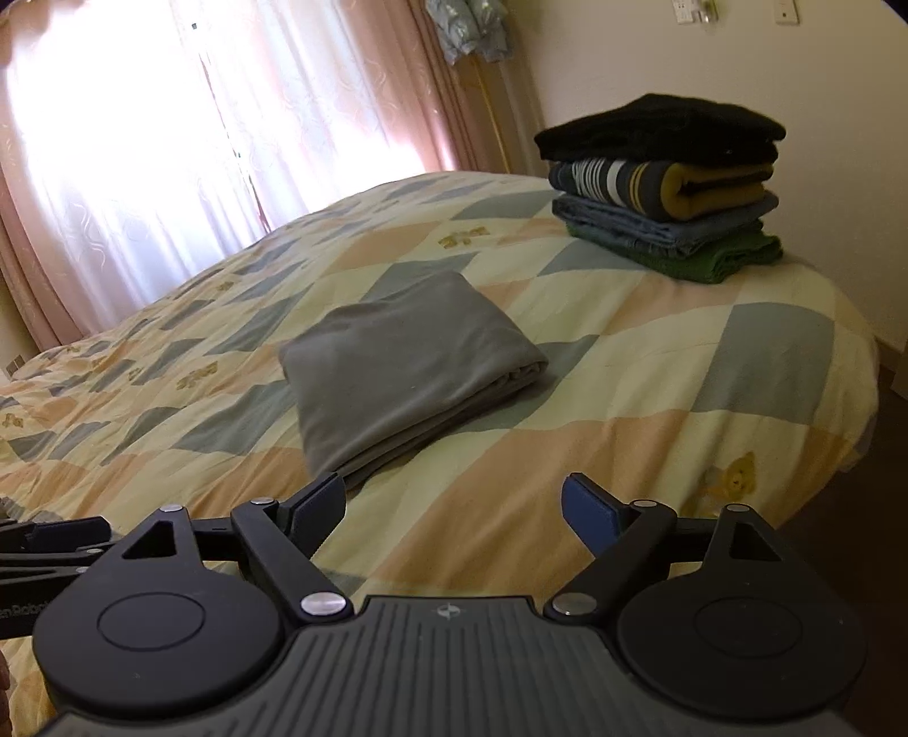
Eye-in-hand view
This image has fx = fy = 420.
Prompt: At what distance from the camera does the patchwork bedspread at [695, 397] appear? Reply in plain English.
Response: The depth of the patchwork bedspread at [695, 397] is 26.5 cm.

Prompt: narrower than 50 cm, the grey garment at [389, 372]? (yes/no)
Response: yes

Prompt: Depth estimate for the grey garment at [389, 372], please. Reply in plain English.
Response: The camera is separated from the grey garment at [389, 372] by 36.2 cm.

